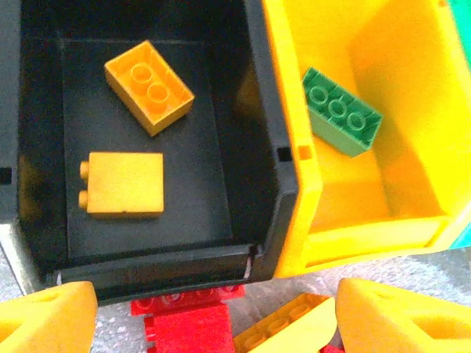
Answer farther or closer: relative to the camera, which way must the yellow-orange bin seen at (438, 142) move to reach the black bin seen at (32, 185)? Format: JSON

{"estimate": "closer"}

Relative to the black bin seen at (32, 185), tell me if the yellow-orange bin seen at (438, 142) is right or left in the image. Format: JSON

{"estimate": "right"}

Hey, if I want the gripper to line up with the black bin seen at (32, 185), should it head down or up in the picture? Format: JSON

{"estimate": "up"}

